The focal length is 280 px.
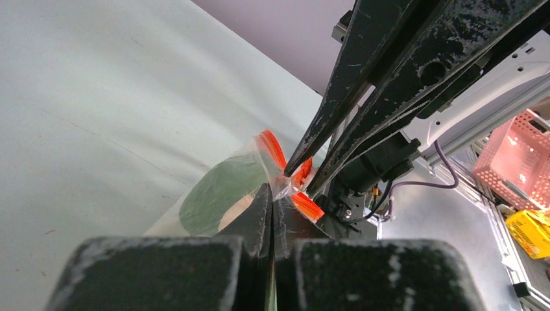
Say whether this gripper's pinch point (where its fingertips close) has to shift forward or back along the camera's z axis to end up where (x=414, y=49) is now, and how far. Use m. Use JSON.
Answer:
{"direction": "back", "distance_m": 0.046}

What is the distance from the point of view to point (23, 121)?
300 millimetres

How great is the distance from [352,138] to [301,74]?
0.658 m

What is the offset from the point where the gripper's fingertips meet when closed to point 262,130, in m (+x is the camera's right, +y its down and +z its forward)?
(-0.025, -0.064, 0.350)

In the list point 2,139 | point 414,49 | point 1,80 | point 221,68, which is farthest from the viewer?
point 221,68

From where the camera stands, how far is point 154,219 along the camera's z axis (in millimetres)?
309

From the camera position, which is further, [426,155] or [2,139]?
[426,155]

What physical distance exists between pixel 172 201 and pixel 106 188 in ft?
0.233

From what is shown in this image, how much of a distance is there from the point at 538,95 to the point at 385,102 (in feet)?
2.355

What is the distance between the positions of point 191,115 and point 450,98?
36.8 cm

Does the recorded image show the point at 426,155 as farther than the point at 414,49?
Yes

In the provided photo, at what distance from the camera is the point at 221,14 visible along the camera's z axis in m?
0.714

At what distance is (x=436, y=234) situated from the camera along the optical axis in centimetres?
57.6

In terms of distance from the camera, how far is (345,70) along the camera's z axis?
0.119 metres

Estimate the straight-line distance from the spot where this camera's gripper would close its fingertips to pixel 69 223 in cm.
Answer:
23.5

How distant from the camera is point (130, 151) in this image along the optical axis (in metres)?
0.343

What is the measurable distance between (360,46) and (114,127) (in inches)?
13.37

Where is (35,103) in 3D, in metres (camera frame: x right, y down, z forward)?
(-0.279, -0.061, 0.320)

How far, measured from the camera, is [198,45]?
55.7 centimetres

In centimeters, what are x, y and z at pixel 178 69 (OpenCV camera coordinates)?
(-17.1, -15.1, 48.2)

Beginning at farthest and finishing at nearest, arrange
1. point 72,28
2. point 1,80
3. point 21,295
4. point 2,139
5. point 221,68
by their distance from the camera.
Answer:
1. point 221,68
2. point 72,28
3. point 1,80
4. point 2,139
5. point 21,295

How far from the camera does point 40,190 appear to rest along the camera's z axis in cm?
27.1

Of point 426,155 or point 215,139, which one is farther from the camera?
point 426,155

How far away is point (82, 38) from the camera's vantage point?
0.413 metres

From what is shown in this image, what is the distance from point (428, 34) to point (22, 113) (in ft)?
1.293

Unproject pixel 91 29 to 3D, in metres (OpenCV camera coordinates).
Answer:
(-0.292, -0.198, 0.433)

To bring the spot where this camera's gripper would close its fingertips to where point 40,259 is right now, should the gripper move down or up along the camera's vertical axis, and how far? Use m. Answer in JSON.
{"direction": "down", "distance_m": 0.071}
